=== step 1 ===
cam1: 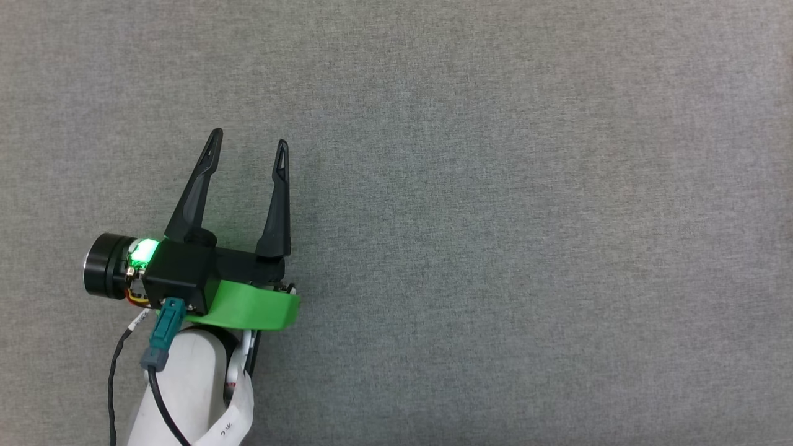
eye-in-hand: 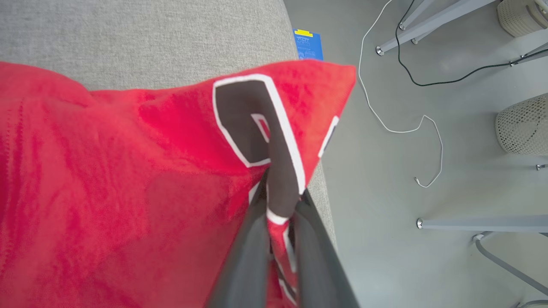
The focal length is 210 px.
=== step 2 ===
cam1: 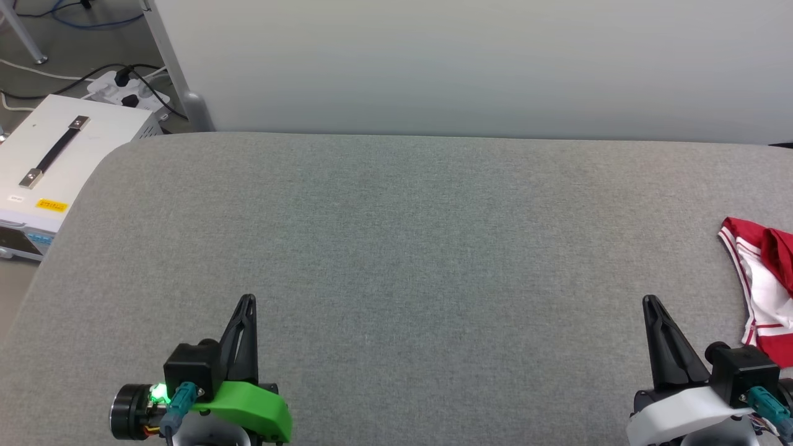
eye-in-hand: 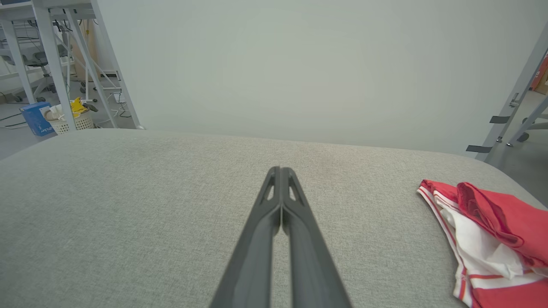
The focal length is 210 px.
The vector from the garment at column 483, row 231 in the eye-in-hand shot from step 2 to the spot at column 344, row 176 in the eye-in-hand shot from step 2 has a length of 0.178 meters.
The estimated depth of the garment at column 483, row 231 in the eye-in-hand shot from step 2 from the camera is 0.227 meters.
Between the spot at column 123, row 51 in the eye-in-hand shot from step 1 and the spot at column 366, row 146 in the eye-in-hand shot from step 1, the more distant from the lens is the spot at column 366, row 146 in the eye-in-hand shot from step 1.
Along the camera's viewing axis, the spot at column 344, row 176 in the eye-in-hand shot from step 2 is 0.347 meters out.
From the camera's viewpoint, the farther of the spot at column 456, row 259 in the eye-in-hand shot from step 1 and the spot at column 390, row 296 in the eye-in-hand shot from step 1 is the spot at column 456, row 259 in the eye-in-hand shot from step 1.
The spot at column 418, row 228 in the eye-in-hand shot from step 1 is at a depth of 0.835 meters.
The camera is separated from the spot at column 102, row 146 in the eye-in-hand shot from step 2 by 0.451 meters.
